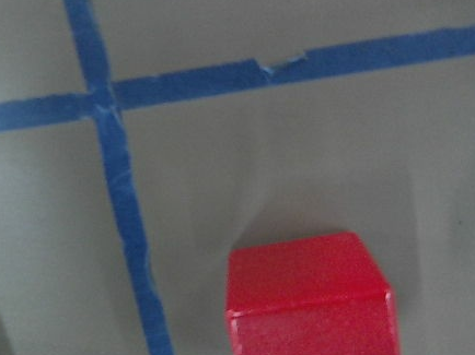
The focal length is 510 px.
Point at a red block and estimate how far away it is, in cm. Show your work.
Location: (310, 302)
Edges: (232, 345), (396, 324)
Size in pixels = sqrt((396 - 232)**2 + (345 - 324)**2) = 165 px
Actual size ~ 4.9 cm
Distance = focal length * actual size / size in pixels = 510 * 4.9 / 165 = 15.1 cm
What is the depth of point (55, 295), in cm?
19.9
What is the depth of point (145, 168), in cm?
18.3
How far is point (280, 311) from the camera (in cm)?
14.8
